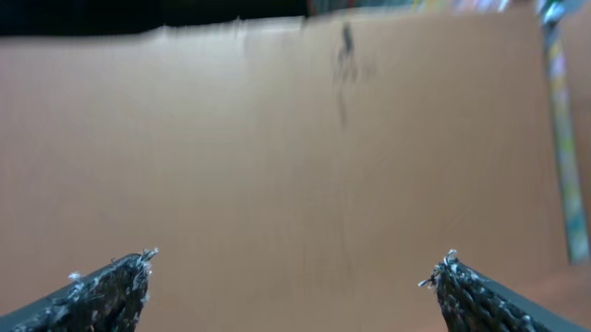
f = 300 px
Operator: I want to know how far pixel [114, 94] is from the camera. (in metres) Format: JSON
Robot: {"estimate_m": 0.567}
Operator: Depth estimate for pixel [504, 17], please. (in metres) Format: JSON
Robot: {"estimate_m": 0.825}
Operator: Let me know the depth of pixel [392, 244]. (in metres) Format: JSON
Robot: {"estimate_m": 0.712}
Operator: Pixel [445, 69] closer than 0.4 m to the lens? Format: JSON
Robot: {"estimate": false}
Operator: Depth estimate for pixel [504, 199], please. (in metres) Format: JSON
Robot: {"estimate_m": 0.805}
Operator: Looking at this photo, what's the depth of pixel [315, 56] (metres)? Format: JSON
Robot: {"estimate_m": 0.678}
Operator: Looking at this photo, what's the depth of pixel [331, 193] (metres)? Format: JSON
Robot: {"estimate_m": 0.675}
